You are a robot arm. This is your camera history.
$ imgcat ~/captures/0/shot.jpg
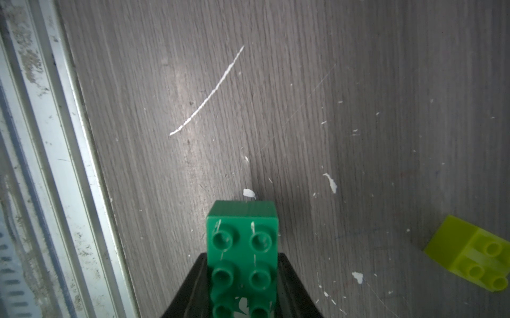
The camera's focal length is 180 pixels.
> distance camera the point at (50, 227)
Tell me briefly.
Somewhere near 15.6cm.
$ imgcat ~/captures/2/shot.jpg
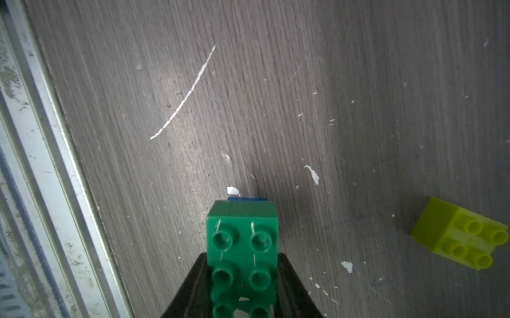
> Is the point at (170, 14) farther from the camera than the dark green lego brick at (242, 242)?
yep
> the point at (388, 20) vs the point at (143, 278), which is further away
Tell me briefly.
Looks like the point at (143, 278).
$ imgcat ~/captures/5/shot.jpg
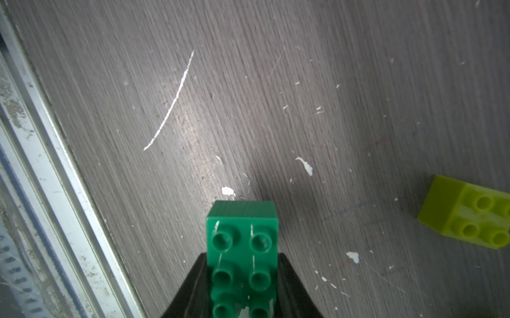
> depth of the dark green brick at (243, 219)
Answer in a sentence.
It's about 7.7cm away.
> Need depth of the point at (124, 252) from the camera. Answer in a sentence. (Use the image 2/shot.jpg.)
The camera is 15.4cm from the point at (124, 252).
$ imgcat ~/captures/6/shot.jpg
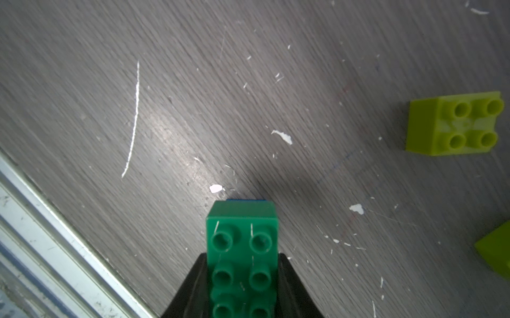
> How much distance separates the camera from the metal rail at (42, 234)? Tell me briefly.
About 15.0cm from the camera.
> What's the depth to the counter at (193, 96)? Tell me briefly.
Somewhere near 12.2cm.
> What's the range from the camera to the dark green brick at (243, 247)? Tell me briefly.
Approximately 7.8cm.
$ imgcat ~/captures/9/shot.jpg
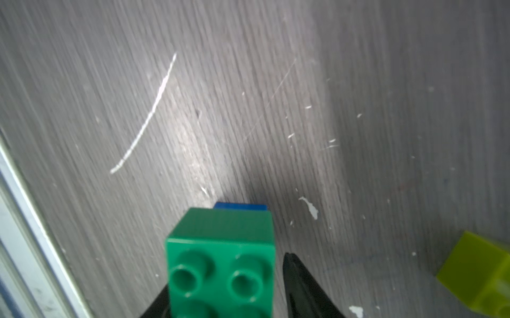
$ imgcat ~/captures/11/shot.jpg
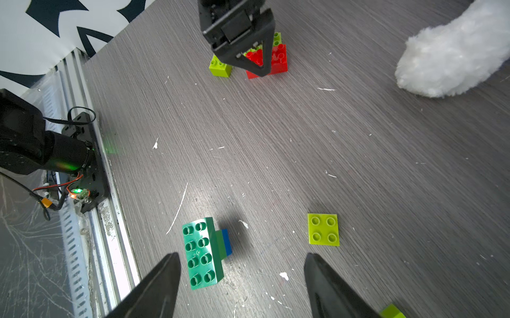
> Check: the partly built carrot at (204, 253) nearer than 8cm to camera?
nope
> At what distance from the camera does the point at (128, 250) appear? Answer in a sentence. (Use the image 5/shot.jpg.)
It's about 15.9cm away.
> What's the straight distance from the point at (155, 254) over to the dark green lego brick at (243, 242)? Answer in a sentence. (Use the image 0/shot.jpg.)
They're about 11.3cm apart.
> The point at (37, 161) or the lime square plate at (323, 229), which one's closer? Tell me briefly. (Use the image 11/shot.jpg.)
the lime square plate at (323, 229)
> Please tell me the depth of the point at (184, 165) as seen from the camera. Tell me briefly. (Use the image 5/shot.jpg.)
13.9cm from the camera.
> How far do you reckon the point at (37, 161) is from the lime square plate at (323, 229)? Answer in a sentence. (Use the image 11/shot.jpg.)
That's roughly 42.0cm.
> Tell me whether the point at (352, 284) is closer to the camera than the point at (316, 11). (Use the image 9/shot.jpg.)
nope
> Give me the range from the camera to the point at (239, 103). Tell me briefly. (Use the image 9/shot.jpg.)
9.6cm, roughly.
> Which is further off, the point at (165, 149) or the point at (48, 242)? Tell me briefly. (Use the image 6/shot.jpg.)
Probably the point at (48, 242).
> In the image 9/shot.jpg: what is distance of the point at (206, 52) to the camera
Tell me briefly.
9.3cm, roughly.
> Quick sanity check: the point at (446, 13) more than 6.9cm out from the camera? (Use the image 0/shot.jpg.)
yep
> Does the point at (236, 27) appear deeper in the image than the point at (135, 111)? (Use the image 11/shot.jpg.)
nope
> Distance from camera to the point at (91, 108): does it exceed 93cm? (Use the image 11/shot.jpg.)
nope
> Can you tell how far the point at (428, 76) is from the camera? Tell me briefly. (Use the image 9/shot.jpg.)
Somewhere near 8.5cm.
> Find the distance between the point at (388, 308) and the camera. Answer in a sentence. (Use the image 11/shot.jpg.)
Its depth is about 18.3cm.
